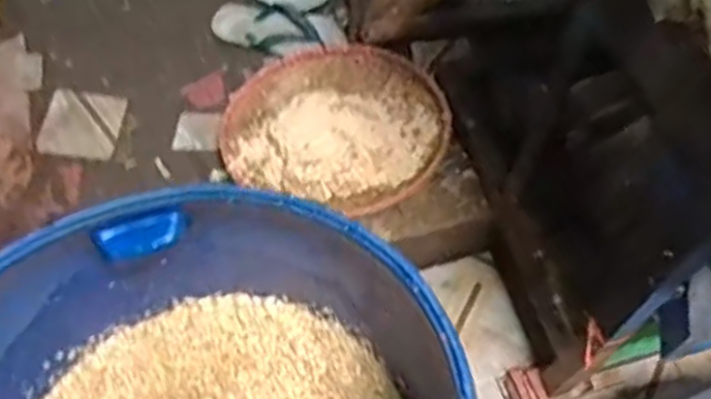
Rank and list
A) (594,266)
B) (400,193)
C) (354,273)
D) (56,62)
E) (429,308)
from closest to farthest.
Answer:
(429,308), (354,273), (594,266), (400,193), (56,62)

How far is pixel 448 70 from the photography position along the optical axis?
4.634ft

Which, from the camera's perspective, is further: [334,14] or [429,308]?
[334,14]

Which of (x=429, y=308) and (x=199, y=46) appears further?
(x=199, y=46)

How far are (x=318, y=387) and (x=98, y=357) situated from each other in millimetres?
318

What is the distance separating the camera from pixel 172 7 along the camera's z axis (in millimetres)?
1536

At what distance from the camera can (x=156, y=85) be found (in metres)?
1.438

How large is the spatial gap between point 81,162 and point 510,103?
2.487 feet

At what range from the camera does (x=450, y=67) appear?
55.59 inches

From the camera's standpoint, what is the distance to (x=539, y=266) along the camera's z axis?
3.806ft

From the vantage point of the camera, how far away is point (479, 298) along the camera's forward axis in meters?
1.352

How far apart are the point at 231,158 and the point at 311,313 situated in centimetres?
35.5

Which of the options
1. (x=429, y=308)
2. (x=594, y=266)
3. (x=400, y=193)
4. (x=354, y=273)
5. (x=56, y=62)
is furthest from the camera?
(x=56, y=62)

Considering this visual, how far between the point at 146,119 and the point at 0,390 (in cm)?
57.0

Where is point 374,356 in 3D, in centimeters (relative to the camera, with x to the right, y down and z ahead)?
(2.7, 22.8, 110.1)

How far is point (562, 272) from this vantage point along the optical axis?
43.60 inches

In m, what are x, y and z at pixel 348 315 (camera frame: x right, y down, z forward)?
(-0.010, 0.161, 1.057)

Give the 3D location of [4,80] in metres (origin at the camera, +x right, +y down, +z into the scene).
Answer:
(-0.651, -0.220, 1.412)

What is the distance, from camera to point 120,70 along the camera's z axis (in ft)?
4.770

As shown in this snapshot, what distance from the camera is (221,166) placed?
1.348 meters

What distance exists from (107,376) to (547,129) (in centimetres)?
71.5

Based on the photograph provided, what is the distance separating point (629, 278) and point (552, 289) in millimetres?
140

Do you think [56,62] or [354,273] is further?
[56,62]
